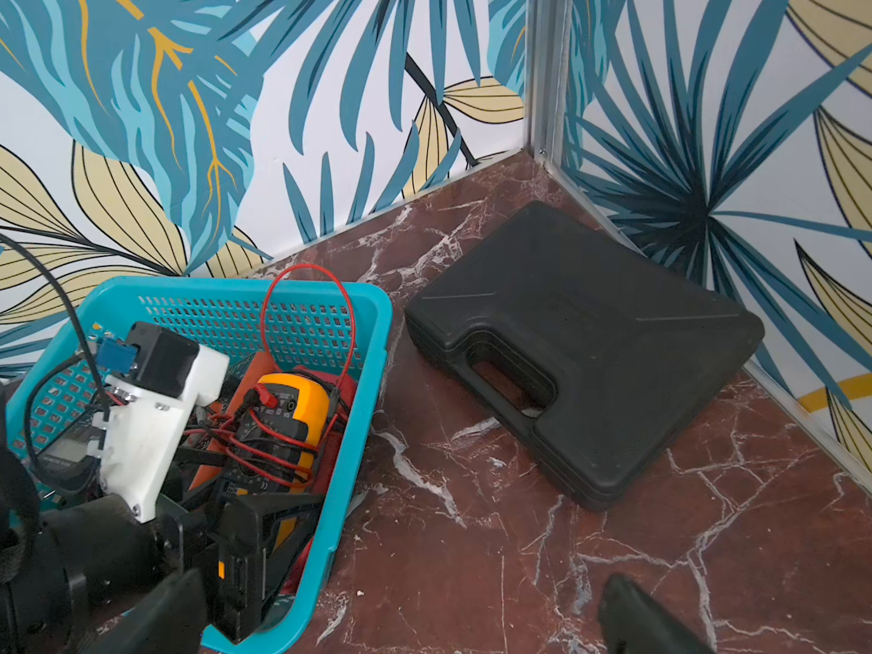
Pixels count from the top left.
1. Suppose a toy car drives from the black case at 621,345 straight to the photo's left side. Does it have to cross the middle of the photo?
yes
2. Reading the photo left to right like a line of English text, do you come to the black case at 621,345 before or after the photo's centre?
after
